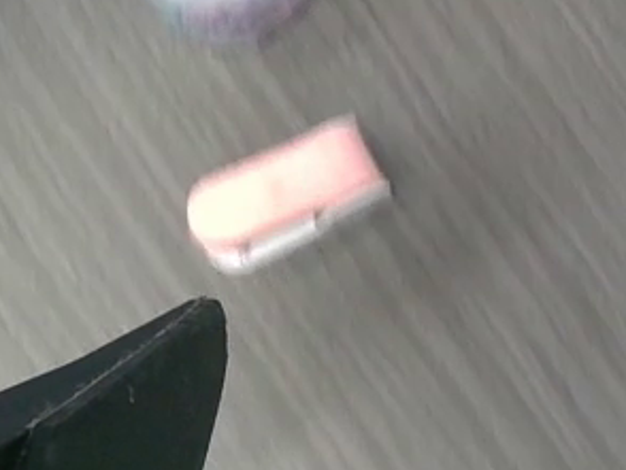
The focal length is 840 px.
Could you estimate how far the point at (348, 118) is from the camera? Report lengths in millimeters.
306 mm.
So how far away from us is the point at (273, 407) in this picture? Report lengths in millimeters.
294 mm.
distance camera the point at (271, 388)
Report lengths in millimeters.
295 mm.
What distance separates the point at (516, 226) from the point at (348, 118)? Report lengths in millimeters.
73 mm.
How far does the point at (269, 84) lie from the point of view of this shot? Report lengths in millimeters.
309 mm.
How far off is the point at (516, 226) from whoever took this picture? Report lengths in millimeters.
297 mm.
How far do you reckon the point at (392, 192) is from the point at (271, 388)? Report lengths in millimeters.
81 mm.
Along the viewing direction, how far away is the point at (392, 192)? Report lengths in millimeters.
302 mm.
